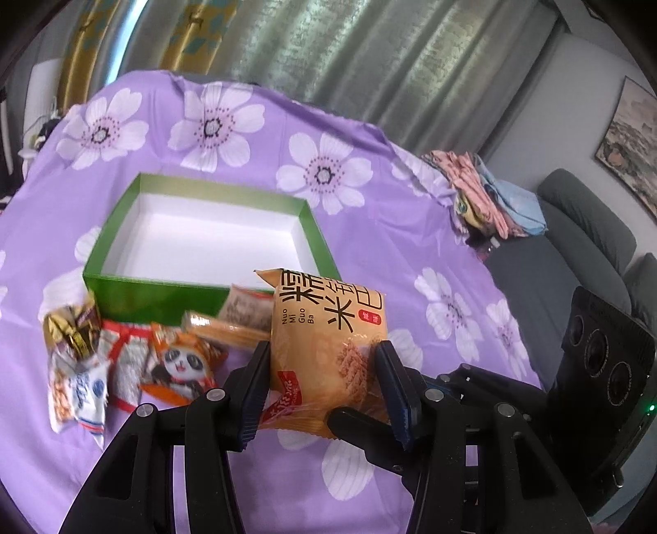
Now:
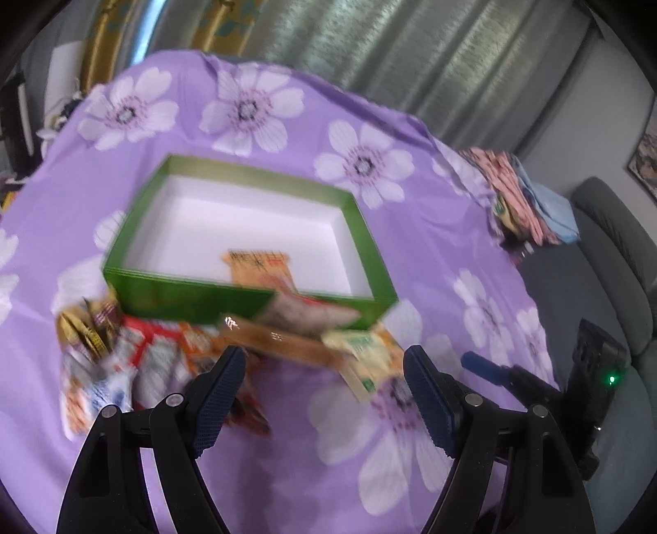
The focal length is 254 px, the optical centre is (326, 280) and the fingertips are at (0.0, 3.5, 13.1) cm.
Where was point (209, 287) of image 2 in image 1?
[173, 286]
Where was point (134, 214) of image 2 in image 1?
[110, 228]
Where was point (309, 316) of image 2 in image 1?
[260, 309]
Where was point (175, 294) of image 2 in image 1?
[146, 295]
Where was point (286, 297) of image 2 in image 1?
[240, 293]
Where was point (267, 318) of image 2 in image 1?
[224, 313]
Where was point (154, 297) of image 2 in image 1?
[127, 300]
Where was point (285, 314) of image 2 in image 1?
[238, 309]
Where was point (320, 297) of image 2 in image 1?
[271, 292]
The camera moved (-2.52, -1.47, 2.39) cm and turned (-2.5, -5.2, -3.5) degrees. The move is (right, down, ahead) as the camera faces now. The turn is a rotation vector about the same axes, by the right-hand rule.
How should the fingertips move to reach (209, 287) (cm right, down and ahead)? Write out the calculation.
Same point in image 1: (173, 286)
Lens distortion: large, but it mostly cancels out here
With the camera's turn undone = (173, 286) rotated by (2.5, 5.2, 3.5) degrees = (203, 267)
Parallax in y = 267 - 287 = -20 px
Pixels from centre = 267 - 280 = -13 px
Depth = (focal length × move down - pixels from centre × move ahead) / parallax = (254 × (-1.47) - (-13) × 2.39) / (-20) = (-373.38 - (-31.07)) / (-20) = -342.31 / (-20) = 17.1 cm
Right of the camera ≈ -8.5 cm
Down from the camera ≈ 0.5 cm
From the fingertips = (right, down, depth) - fingertips = (-8.5, 0.5, 17.1) - (0.0, 3.5, 13.1) = (-8.5, -3.0, 4.0) cm
If I closed now, would that point be between the fingertips? no
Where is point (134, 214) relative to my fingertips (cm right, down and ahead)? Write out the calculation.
Same point in image 1: (110, 228)
Lens distortion: too large to triangulate
Depth ≈ 18.4 cm
Right of the camera ≈ -18.1 cm
Down from the camera ≈ -6.3 cm
From the fingertips = (right, down, depth) - fingertips = (-18.1, -6.3, 18.4) - (0.0, 3.5, 13.1) = (-18.1, -9.8, 5.3) cm
If I closed now, would that point be between the fingertips? no
